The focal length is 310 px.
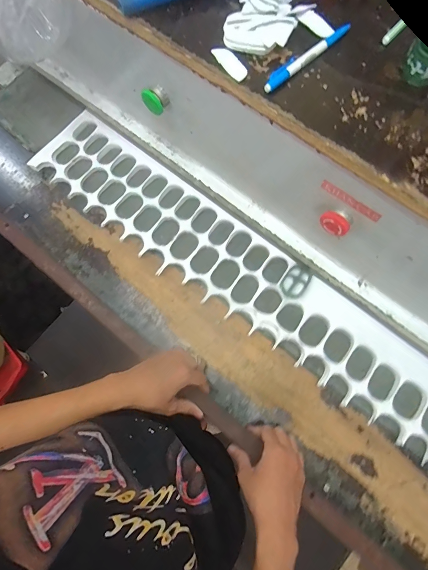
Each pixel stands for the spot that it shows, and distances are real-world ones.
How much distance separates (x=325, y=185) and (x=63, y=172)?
1.760ft

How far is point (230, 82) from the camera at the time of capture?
1.142ft

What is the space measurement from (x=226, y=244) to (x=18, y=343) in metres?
1.472

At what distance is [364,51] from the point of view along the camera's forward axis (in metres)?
0.354

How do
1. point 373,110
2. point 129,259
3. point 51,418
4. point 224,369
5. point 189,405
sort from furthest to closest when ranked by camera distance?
point 129,259, point 224,369, point 189,405, point 51,418, point 373,110

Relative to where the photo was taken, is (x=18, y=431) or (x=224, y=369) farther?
(x=224, y=369)

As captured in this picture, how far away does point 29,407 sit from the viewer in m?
0.406

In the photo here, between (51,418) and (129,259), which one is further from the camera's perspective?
(129,259)

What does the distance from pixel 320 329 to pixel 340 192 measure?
258 millimetres

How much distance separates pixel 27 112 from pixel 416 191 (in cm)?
81.5

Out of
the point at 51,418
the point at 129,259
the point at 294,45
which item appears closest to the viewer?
the point at 294,45

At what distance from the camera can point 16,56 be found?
49.7cm

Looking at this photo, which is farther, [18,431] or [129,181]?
[129,181]

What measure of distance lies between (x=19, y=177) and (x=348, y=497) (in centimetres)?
89.3

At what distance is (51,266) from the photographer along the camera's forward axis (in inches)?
22.93

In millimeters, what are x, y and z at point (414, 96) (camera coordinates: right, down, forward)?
(216, -203, 335)

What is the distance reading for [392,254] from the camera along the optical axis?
556 mm

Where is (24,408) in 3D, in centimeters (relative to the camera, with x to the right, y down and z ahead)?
(-24.6, 16.1, 40.3)

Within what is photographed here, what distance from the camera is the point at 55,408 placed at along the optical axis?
41.1cm

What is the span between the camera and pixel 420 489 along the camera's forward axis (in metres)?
0.485

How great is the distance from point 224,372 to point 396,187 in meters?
0.383

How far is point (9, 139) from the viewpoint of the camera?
0.716 meters

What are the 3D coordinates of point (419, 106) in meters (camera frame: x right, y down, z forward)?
(0.219, -0.191, 0.331)
